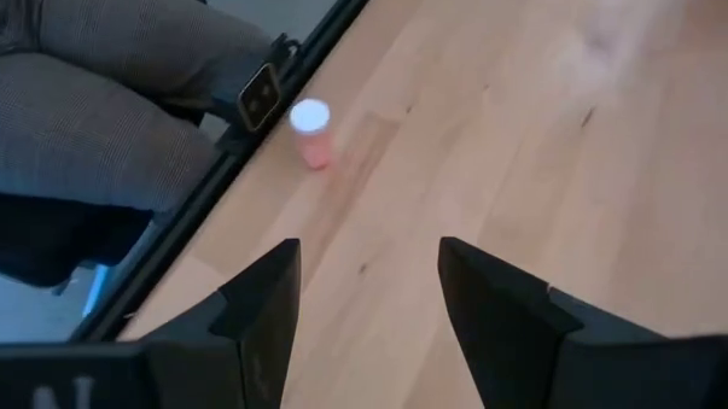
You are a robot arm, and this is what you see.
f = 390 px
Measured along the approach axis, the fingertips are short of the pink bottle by 0.176 m.
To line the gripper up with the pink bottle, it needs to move 0.033 m to the left.
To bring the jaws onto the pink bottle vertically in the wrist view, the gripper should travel 0.010 m up.
